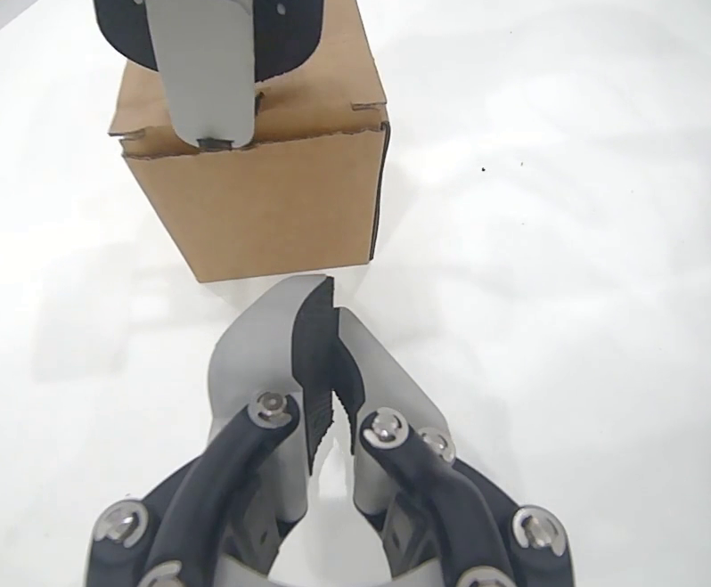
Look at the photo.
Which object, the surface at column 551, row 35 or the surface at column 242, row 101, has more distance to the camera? The surface at column 551, row 35
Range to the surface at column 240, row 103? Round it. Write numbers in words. Eleven centimetres
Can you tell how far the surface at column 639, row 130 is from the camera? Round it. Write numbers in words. Twenty-five centimetres
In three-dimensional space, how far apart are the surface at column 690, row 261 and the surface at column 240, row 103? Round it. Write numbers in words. Twenty-two centimetres
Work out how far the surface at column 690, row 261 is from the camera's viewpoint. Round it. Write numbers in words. Twenty-one centimetres
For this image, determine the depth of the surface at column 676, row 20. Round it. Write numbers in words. Thirty centimetres
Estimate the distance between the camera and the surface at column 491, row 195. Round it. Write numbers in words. Twenty-two centimetres
